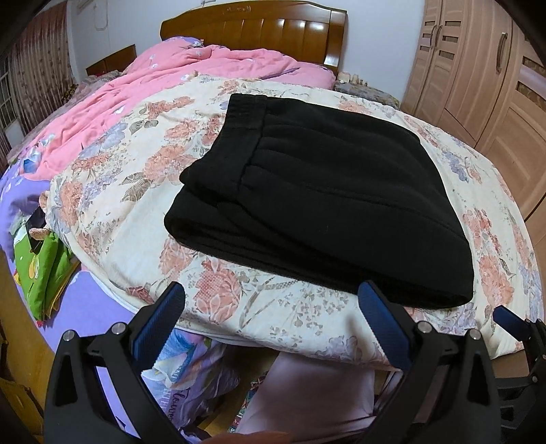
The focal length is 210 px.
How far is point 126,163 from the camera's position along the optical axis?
0.884ft

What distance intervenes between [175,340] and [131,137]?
373 mm

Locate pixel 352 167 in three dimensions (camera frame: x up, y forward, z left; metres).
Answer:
(0.054, 0.180, -0.074)

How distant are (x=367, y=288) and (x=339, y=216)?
0.188ft

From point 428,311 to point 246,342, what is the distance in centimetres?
18.1

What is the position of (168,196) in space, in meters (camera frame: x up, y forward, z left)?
(0.036, 0.231, 0.126)

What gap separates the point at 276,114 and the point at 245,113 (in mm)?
37

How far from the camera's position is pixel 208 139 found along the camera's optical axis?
307mm

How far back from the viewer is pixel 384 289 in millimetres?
149

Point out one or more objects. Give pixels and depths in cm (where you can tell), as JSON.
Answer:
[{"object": "pink duvet", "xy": [163, 85], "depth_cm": 63.6}, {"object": "floral quilt", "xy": [113, 212], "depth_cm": 21.2}, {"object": "wooden headboard", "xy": [259, 30]}]

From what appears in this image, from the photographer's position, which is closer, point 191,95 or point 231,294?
point 231,294

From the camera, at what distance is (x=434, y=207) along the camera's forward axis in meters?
0.15

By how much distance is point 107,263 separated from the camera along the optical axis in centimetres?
18.3

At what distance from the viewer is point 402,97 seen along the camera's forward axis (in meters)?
1.30

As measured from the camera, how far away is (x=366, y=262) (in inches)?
5.15

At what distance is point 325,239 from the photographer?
13.7 centimetres

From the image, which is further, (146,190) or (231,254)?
(146,190)

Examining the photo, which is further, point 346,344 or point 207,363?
point 207,363
